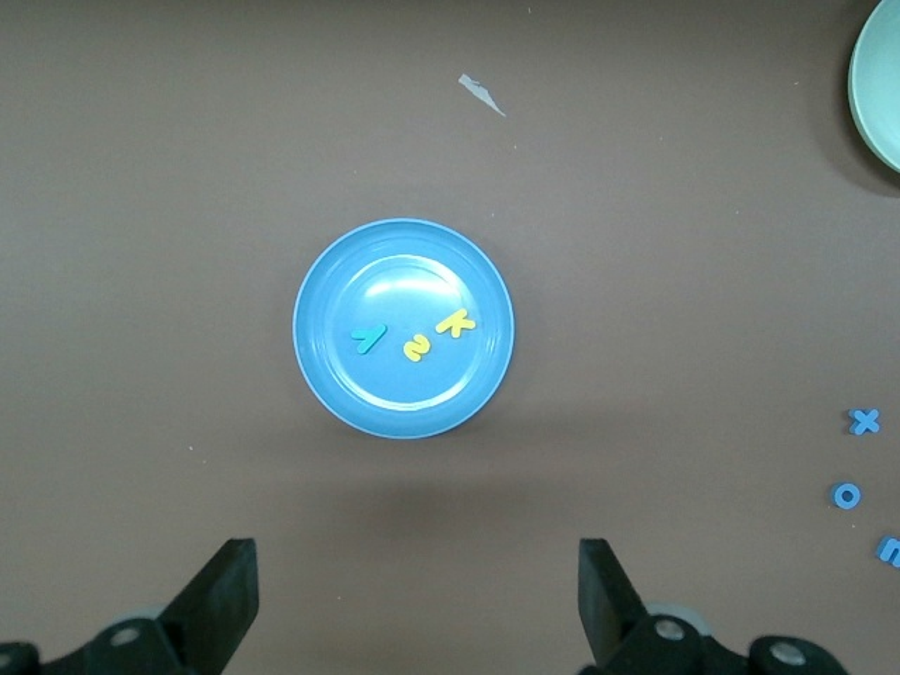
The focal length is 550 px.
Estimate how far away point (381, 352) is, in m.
0.50
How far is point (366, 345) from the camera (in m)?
0.50
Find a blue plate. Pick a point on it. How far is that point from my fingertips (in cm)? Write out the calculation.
Where the fingertips would meet: at (420, 549), depth ≈ 16.4 cm
Blue plate: at (404, 326), depth ≈ 50.3 cm
Forward = object depth − fingertip depth = 50.3 − 16.4 = 33.9 cm
Right of the fingertips ≈ -3.6 cm
Down from the fingertips ≈ -7.8 cm
Straight-line distance = √(forward² + right² + down²) = √(33.9² + (-3.6)² + (-7.8)²) = 35.0 cm
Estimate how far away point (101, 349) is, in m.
0.51
